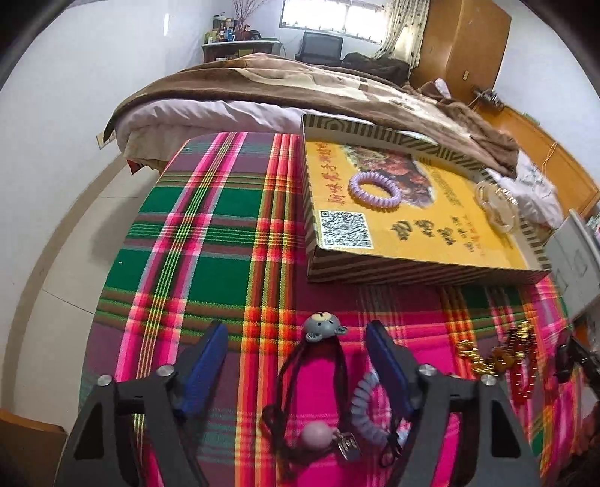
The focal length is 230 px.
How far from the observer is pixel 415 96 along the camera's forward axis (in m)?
1.246

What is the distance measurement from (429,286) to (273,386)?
0.134m

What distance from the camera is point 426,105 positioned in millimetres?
1080

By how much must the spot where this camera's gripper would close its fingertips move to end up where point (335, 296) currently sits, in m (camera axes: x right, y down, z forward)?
(0.024, -0.013, 0.015)

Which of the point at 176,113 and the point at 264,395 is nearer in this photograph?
the point at 264,395

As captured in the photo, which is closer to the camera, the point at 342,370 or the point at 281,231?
the point at 342,370

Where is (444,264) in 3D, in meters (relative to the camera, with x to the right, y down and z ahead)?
(0.095, 0.001, 0.128)

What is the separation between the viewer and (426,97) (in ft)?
3.982

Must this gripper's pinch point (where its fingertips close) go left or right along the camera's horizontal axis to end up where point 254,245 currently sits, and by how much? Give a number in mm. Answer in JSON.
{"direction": "left", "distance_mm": 30}

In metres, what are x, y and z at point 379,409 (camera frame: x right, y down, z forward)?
(0.046, 0.083, 0.104)

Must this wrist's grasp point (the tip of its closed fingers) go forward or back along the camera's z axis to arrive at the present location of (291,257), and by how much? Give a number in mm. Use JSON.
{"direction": "forward", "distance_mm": 29}

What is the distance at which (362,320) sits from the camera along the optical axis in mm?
137

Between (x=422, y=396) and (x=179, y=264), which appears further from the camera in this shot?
(x=179, y=264)

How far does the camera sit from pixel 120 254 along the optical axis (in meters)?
0.140

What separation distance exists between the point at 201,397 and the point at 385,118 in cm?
73.1

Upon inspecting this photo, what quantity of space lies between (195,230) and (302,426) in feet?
0.492

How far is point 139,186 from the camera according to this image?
94.9 centimetres

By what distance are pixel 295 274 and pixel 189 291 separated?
7.0 centimetres

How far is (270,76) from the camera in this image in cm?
62.7

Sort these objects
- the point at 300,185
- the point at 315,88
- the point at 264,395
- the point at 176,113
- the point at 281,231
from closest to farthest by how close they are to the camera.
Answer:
the point at 264,395 < the point at 281,231 < the point at 300,185 < the point at 176,113 < the point at 315,88

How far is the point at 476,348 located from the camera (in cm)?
12.9

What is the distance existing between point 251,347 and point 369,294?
8.3 cm

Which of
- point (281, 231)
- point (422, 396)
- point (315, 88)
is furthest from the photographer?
point (315, 88)

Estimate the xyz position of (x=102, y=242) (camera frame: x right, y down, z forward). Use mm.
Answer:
(-842, -86, 731)

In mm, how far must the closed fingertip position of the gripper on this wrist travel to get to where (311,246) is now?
44

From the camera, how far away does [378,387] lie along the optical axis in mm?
113

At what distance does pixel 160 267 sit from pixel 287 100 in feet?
1.827
